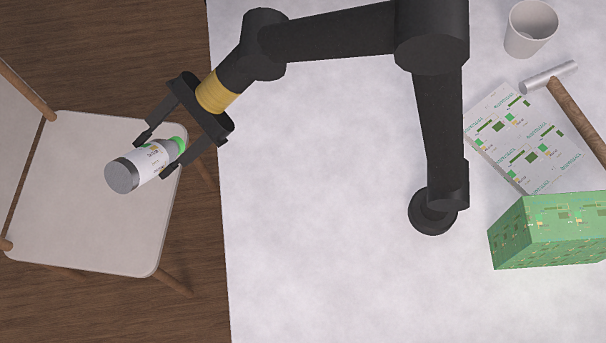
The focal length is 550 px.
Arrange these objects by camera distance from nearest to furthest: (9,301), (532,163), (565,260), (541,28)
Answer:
(565,260) < (532,163) < (541,28) < (9,301)

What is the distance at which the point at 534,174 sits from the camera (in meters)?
0.96

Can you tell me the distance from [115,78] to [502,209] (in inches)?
65.58

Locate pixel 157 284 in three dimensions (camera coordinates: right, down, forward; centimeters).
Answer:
(-49.0, 37.9, 184.8)

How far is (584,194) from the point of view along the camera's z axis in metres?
0.77

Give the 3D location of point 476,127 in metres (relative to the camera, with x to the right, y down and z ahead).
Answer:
(0.314, -0.080, 0.996)

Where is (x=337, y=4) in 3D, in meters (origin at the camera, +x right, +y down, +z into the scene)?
(0.072, -0.345, 1.135)

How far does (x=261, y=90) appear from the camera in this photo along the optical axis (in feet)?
3.51

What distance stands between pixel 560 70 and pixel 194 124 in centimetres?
136.3

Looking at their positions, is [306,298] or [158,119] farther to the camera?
[306,298]

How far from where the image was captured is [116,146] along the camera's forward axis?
1530 mm

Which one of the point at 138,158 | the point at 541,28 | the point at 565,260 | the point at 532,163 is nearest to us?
the point at 138,158

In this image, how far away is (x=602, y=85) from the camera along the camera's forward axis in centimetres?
103.9

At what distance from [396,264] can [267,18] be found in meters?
0.48

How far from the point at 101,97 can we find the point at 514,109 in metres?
1.62

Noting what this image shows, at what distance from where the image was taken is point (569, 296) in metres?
0.90

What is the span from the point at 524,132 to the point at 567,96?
11.1cm

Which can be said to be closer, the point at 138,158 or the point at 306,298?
the point at 138,158

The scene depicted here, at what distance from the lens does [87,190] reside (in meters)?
1.49

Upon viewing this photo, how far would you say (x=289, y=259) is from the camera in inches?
37.26

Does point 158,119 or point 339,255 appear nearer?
point 158,119

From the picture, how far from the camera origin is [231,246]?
0.96 meters

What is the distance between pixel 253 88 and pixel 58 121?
0.78 metres
